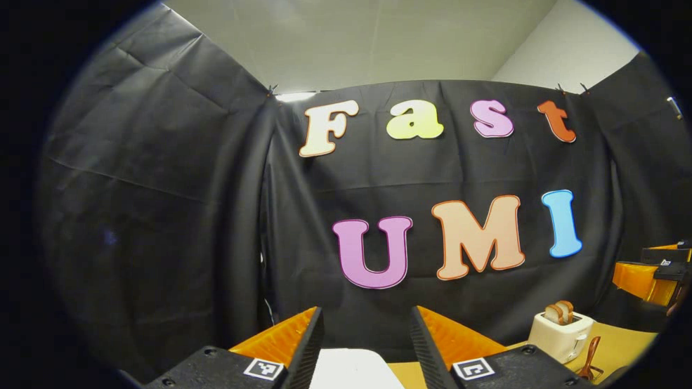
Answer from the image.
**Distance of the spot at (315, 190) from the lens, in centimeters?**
About 90.7cm

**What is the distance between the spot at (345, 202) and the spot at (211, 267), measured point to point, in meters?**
About 0.542m

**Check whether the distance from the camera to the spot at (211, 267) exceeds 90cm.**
No

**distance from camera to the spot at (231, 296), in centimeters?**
About 62.1cm

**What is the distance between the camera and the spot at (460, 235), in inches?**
About 25.7in

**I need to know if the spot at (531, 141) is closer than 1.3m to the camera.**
Yes

